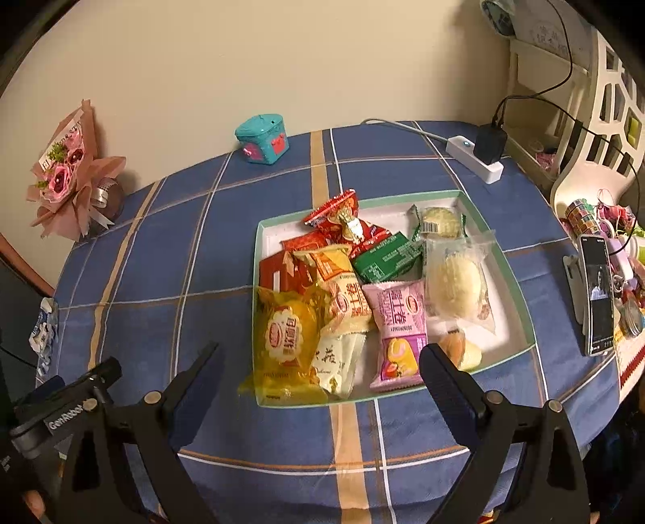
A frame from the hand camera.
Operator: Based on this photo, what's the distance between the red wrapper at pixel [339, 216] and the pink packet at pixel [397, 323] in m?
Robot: 0.137 m
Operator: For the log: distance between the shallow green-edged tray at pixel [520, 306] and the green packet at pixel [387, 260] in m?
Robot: 0.167 m
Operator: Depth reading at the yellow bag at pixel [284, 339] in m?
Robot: 0.190 m
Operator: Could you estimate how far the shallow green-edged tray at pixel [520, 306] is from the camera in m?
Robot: 0.208 m
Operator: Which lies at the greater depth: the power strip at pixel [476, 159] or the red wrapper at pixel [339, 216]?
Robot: The power strip
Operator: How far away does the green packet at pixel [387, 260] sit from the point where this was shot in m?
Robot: 0.259 m
